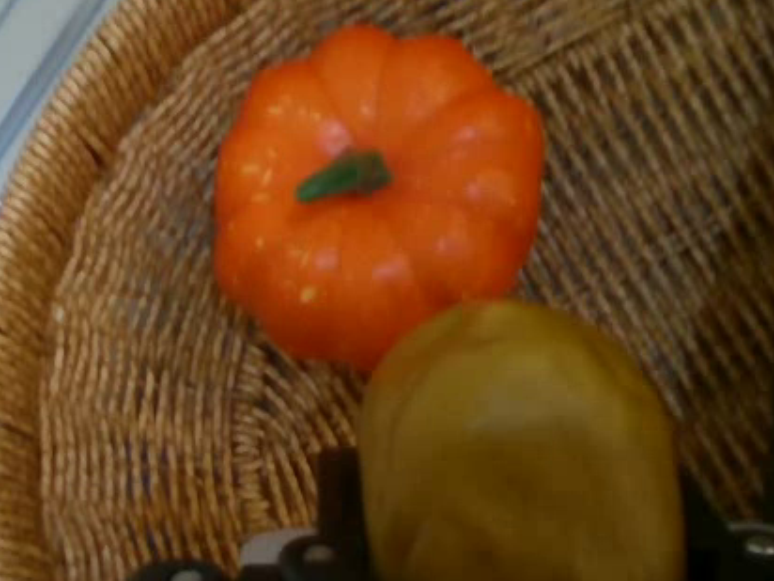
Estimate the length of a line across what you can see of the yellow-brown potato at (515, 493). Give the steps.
True size: about 3.9 cm
Edges: (364, 503), (679, 484)
Size in pixels = sqrt((679 - 364)^2 + (503 - 484)^2) = 316 px
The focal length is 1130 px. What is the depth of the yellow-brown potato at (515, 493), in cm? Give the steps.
Distance = focal length * true size / size in pixels = 1130 * 3.9 / 316 = 13.9 cm
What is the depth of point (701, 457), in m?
0.278
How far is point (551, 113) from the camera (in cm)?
30.6
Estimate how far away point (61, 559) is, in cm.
26.5
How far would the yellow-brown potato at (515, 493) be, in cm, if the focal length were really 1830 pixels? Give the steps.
Distance = focal length * true size / size in pixels = 1830 * 3.9 / 316 = 22.6 cm
